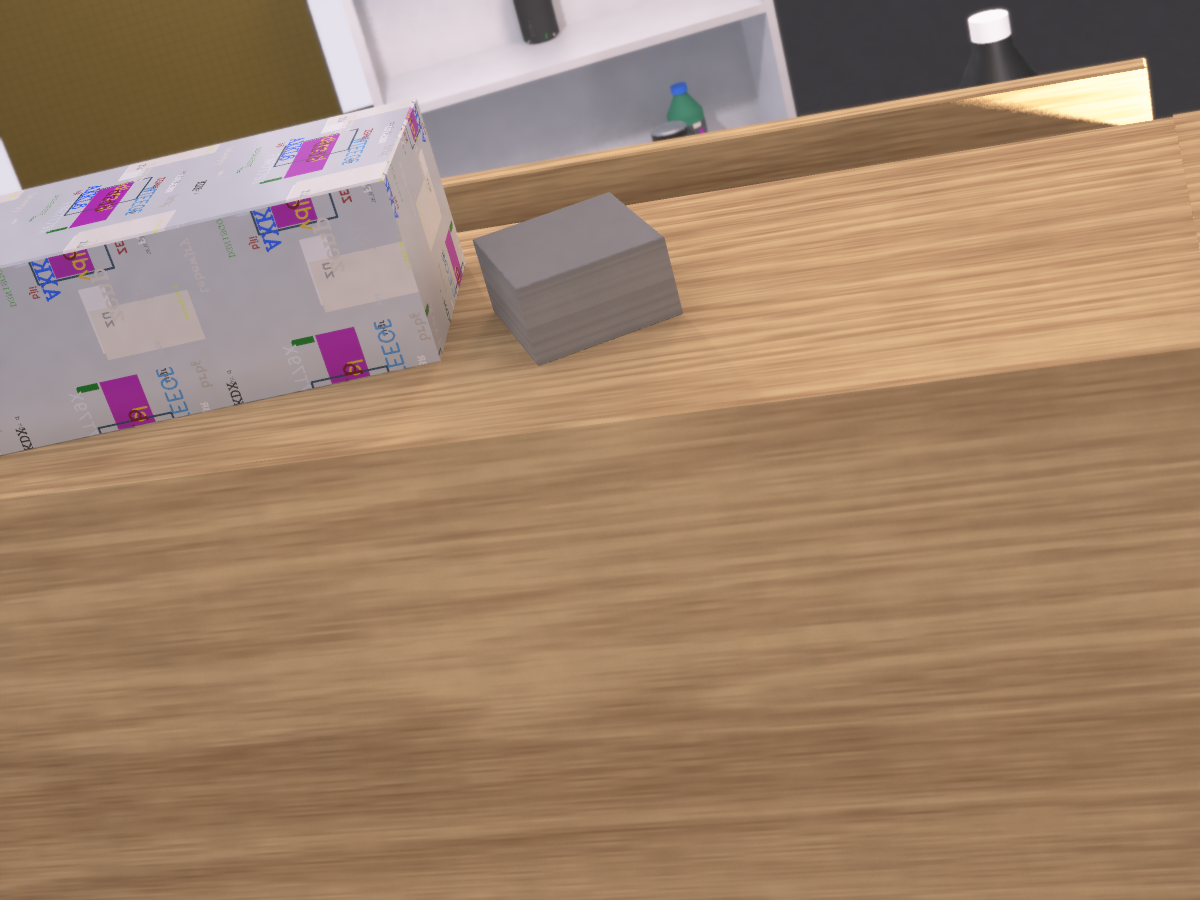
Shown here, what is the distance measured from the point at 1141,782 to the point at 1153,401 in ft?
0.445

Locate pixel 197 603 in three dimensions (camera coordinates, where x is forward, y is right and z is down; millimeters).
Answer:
(619, -135, 52)

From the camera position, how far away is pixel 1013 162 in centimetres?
65.6

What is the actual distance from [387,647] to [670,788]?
106 mm

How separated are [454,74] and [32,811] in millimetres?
2692

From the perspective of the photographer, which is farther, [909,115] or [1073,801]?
[909,115]

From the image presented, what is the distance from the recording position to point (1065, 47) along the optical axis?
4556 millimetres

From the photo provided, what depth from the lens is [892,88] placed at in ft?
15.109

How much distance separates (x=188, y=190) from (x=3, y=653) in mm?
175

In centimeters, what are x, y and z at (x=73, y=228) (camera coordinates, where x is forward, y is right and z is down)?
(63.0, -18.0, -7.6)

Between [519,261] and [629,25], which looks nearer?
[519,261]

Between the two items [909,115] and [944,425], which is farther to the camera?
[909,115]

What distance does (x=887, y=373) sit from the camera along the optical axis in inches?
21.08

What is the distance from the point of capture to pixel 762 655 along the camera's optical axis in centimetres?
58.3

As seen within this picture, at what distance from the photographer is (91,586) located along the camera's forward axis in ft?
2.048

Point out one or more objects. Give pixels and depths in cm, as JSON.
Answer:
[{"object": "block", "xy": [578, 277], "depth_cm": 59.3}]

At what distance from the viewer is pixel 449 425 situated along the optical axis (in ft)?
1.896

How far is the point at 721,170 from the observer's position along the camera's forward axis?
0.806m
